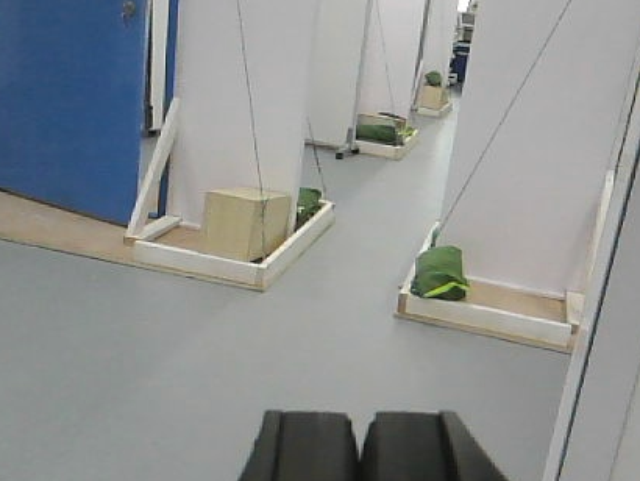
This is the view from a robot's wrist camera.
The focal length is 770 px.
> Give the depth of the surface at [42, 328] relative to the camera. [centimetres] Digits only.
241.5
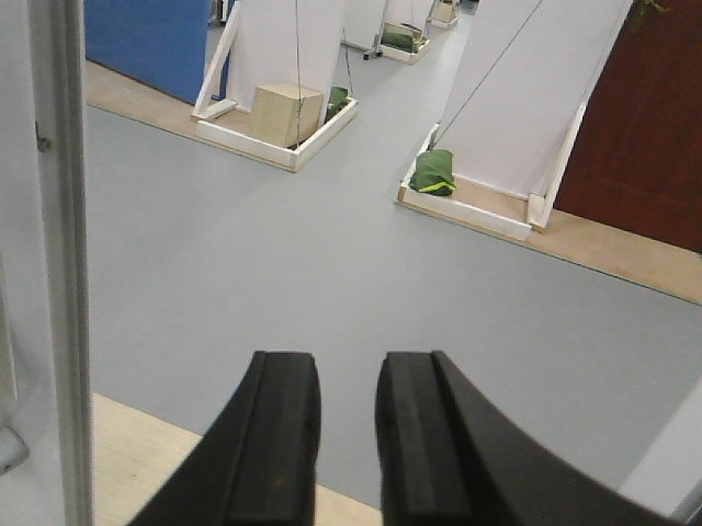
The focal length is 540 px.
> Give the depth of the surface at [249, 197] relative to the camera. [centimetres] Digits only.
231.7
